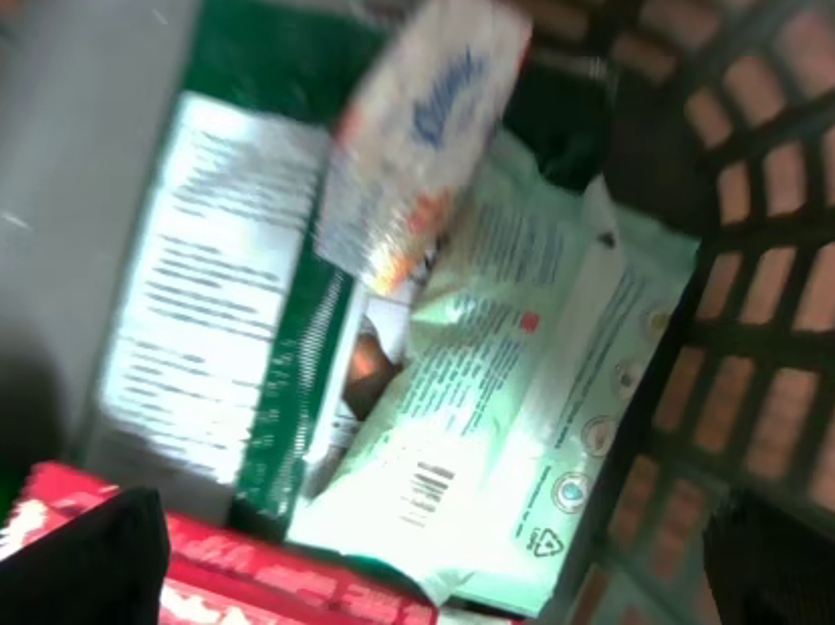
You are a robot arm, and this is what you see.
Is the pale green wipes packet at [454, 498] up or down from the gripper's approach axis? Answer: down
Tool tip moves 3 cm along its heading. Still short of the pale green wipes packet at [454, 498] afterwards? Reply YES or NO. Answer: YES
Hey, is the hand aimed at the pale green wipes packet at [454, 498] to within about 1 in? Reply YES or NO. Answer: NO
